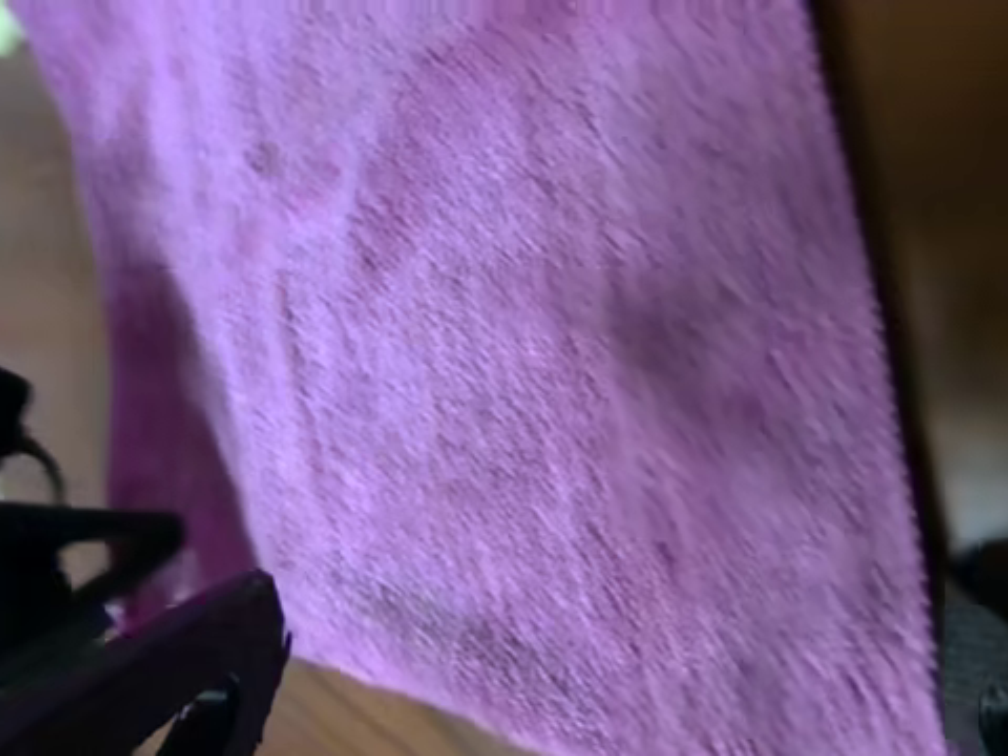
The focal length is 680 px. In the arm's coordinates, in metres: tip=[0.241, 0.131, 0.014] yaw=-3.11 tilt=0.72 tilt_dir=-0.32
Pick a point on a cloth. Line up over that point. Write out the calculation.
Cloth: pixel (505, 395)
Going straight down, the gripper lands at: (702, 558)
Gap right in the image ≈ -0.049 m
Gap up in the image ≈ 0.020 m
Image right, in the arm's axes = (cos(yaw), sin(yaw)) = (cos(-3.11), sin(-3.11)) = (-1.000, -0.032)
Image up, in the arm's axes = (-sin(yaw), cos(yaw)) = (0.032, -1.000)
Move = gap right × image right + gap up × image up = -0.049 × (-1.000, -0.032) + 0.020 × (0.032, -1.000) = (0.050, -0.018) m
Goal = tip + move = (0.241, 0.131) + (0.050, -0.018) = (0.291, 0.113) m
Length of the move = √(0.050² + (-0.018)²) = 0.053 m
Already lined up (within 0.02 m)? 0.053 ≥ 0.02, so no
